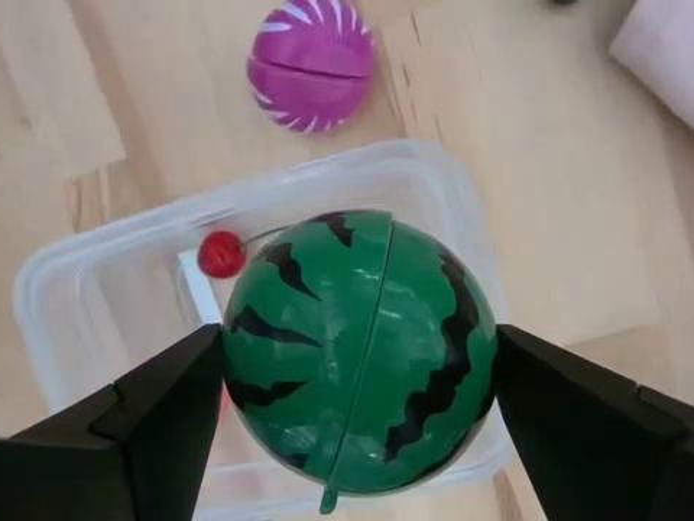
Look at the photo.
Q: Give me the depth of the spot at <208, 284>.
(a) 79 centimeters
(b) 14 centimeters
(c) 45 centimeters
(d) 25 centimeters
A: d
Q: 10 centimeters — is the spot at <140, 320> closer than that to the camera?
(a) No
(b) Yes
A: a
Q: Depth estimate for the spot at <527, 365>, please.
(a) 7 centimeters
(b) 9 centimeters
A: b
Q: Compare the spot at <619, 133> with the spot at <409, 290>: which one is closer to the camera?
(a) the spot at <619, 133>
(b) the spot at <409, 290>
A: b
